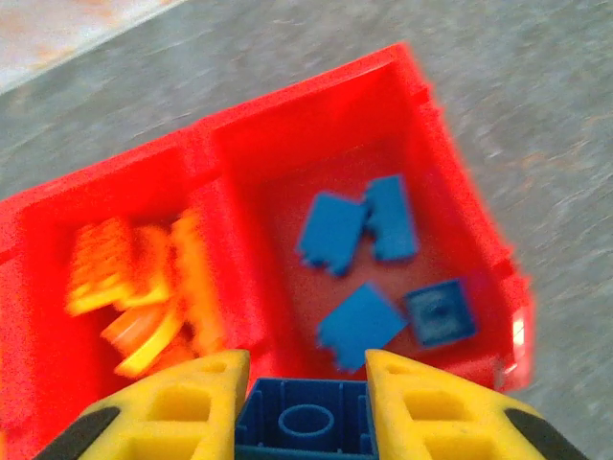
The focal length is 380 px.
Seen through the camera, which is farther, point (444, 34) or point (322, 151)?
point (444, 34)

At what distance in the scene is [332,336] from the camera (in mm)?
204

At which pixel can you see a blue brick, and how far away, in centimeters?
[305, 422], 9.0 centimeters

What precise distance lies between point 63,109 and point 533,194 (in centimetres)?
37.9

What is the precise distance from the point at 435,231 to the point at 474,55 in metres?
0.139

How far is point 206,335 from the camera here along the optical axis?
0.203 metres

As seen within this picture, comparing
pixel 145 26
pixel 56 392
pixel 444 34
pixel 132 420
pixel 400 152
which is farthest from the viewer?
pixel 145 26

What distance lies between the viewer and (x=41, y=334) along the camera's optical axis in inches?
7.65

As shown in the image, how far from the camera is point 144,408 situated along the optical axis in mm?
63

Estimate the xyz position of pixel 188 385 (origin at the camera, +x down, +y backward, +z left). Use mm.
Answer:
(30, -71, 23)

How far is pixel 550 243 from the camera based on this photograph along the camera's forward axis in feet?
0.745

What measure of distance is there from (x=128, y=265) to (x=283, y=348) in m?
0.106

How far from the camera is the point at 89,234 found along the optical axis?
9.18 inches

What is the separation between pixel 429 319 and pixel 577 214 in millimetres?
117

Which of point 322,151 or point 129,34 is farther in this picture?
point 129,34

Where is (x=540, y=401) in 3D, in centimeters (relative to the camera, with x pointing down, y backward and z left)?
(9.8, -20.8, -12.9)

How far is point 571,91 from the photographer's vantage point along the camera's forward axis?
24.8 cm

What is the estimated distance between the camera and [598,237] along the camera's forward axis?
8.79 inches
